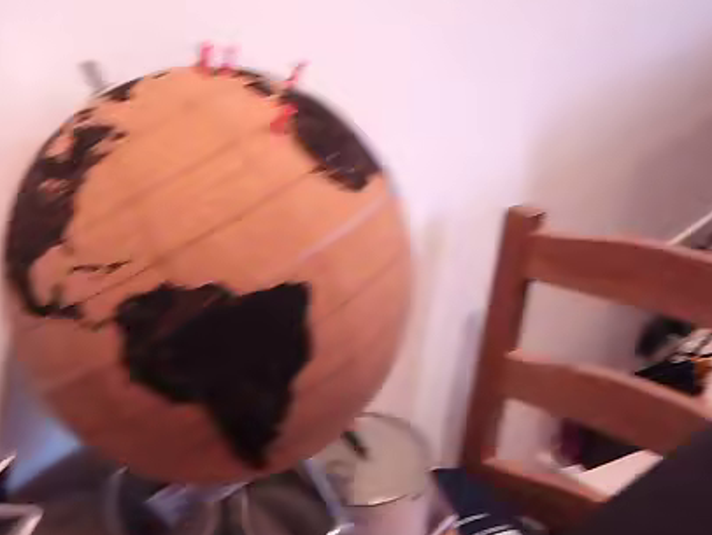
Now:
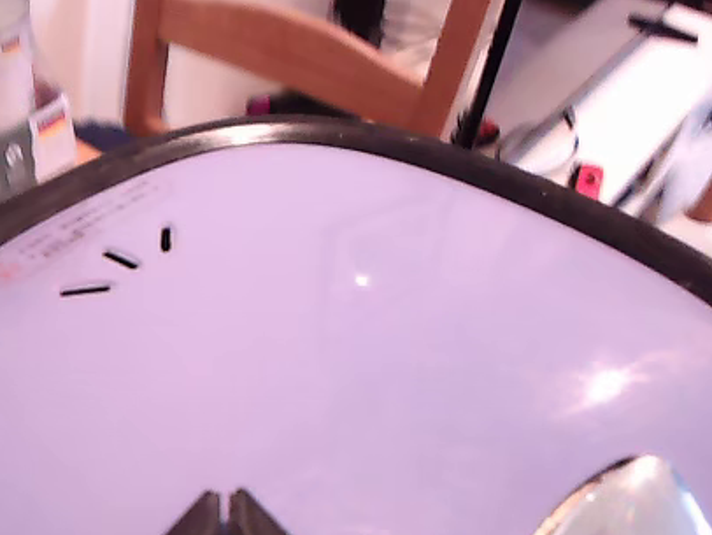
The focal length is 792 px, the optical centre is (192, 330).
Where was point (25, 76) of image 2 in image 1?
[423, 512]
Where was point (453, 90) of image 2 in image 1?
out of view
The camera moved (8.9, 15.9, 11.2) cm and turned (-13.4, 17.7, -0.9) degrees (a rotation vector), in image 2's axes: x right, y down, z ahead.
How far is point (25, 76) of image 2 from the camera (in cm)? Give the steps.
Match in image 1: (423, 512)
Lens distortion: small
Without the rotation = (423, 512) rotated by (13.4, -17.7, 0.9) degrees = (167, 320)
Disparity in y = 320 - 76 = 244 px
Pixels from centre = 320 - 330 = -10 px
Depth = (focal length * move down - pixels from centre * move ahead) / disparity = (792 * 15.9 - (-10) * 11.2) / 244 = (12592.8 - (-112)) / 244 = 12704.8 / 244 = 52.1 cm
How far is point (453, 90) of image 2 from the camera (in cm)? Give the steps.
Match in image 1: out of view, so can't triangulate
Depth ~ 67.8 cm
